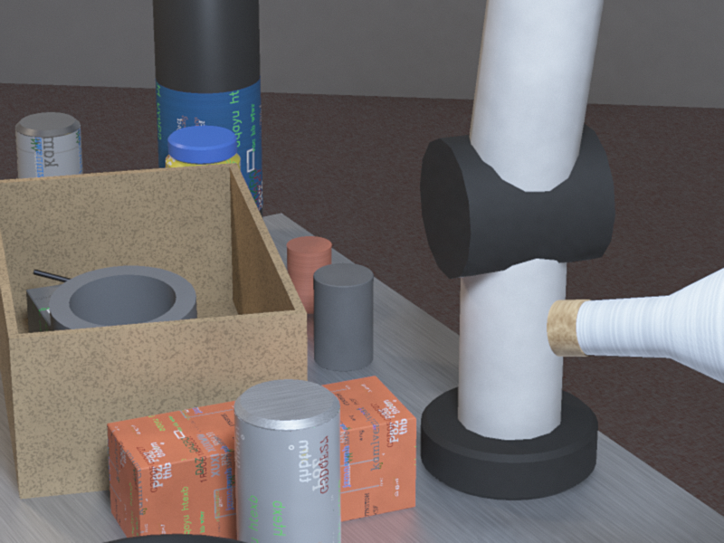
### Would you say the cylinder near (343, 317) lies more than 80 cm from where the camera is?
yes

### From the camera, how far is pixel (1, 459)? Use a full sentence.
From the lens, pixel (1, 459) is about 157 cm away.

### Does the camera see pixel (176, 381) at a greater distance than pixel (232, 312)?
no

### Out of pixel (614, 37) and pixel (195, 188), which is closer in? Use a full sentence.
In the depth comparison of pixel (614, 37) and pixel (195, 188), the closer one is pixel (195, 188).

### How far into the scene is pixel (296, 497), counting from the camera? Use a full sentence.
The distance from the camera to pixel (296, 497) is 137 cm.

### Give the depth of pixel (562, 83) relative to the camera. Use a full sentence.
Looking through the camera, pixel (562, 83) is about 140 cm away.

